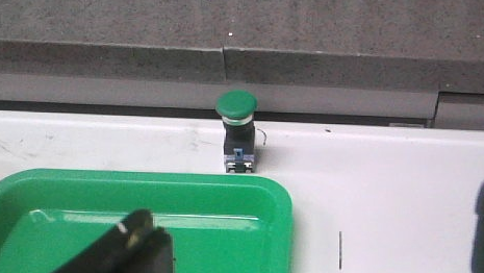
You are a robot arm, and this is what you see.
Prompt: What is the separation between the fingertips and the green cap?
Response: 37.1 cm

